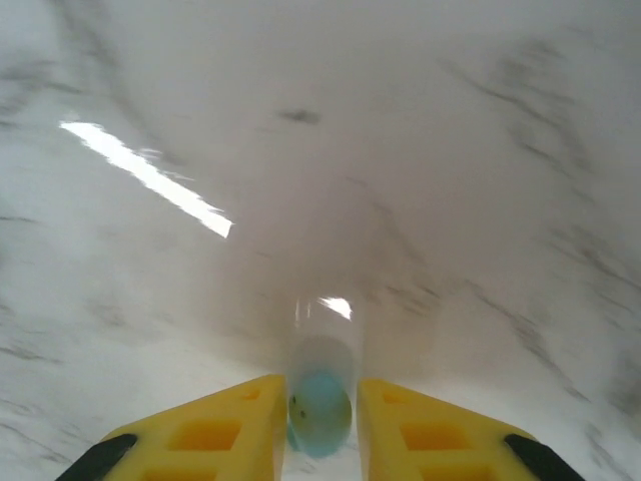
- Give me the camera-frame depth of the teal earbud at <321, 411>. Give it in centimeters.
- about 9.2 centimeters
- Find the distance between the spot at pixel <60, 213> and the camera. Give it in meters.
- about 0.084 meters
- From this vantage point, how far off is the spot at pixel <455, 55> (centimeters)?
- about 6.7 centimeters
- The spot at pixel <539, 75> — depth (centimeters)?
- about 6.8 centimeters
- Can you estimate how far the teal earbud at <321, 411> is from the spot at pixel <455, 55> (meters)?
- about 0.080 meters
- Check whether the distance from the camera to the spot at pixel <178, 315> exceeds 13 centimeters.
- no
